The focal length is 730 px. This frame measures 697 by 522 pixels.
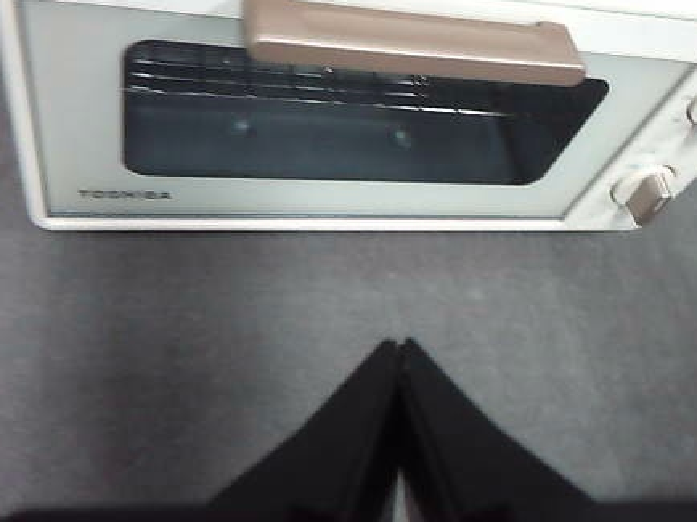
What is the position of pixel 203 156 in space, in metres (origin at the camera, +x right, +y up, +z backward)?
(-0.069, 0.050, -0.349)

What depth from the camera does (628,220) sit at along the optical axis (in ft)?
1.509

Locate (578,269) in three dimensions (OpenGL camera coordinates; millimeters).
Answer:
(154, -6, -481)

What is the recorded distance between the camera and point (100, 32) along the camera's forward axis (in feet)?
0.894

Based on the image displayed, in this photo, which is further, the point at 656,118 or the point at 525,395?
the point at 525,395

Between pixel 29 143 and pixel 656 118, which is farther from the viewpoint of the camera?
pixel 656 118

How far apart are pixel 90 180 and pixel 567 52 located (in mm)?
224

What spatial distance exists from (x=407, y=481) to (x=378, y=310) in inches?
12.35

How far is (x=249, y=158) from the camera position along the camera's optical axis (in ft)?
1.163

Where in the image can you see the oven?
(386, 39)

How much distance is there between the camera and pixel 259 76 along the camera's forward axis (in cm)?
30.7

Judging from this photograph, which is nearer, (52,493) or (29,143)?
(29,143)

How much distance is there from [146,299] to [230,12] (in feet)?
0.603

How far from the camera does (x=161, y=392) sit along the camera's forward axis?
37.7cm

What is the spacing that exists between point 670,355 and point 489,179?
0.579 feet

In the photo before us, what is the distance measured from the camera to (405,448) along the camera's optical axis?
11.3cm

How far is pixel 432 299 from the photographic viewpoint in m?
0.442

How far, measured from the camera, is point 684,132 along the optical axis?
14.72 inches
